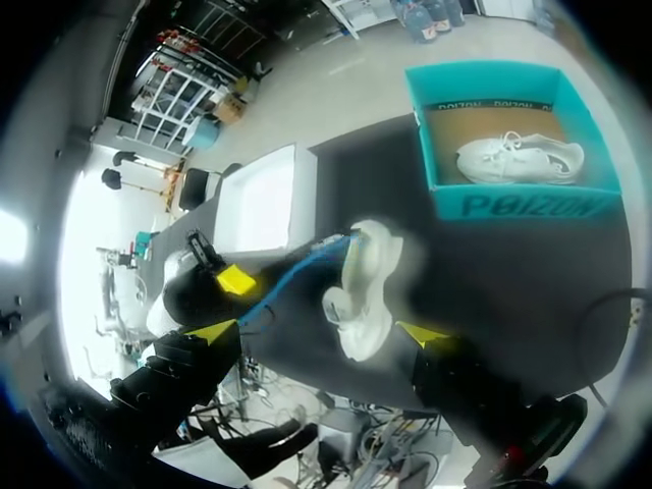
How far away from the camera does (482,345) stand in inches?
11.55

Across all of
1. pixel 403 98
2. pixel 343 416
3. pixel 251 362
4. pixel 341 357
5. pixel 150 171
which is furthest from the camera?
pixel 150 171

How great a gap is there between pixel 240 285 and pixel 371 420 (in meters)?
1.309

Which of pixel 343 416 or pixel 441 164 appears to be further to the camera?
pixel 343 416

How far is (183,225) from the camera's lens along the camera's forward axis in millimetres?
1225

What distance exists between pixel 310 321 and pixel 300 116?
6.605 feet

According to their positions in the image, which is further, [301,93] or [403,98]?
[301,93]

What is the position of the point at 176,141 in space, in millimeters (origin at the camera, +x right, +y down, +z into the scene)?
(-3238, -2377, 3673)

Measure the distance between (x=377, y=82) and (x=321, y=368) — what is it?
200.9 cm

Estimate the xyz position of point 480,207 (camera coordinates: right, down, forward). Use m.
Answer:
(0.268, -0.064, 0.281)

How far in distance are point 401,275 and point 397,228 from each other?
100 mm

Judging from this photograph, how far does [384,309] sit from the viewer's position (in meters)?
0.413

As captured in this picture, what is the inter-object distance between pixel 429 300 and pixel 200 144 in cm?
389.4

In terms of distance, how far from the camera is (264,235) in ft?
2.215

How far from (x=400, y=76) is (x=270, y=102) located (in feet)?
5.583

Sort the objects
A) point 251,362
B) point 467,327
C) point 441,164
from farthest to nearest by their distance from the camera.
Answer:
point 251,362
point 441,164
point 467,327

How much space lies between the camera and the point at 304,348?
21.11 inches

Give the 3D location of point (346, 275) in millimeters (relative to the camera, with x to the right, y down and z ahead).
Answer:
(51, 55, 395)

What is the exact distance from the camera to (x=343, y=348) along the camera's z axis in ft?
1.392

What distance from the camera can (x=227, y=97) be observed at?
2.405 m

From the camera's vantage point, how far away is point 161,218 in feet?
11.980

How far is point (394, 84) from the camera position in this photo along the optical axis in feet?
4.284

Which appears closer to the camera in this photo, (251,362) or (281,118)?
(251,362)
